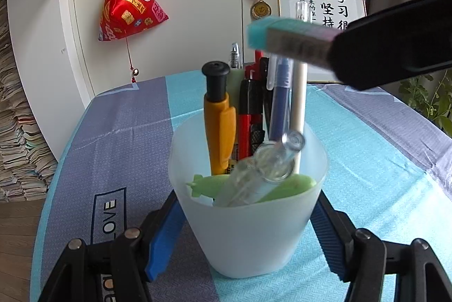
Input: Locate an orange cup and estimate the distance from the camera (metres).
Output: Not in the image.
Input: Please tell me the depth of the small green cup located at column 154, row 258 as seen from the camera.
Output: Not in the image.
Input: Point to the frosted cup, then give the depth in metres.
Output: column 249, row 222, 0.08 m
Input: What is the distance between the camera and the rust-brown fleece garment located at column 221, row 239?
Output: Not in this picture.
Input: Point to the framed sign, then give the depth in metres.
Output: column 319, row 9, 0.35 m
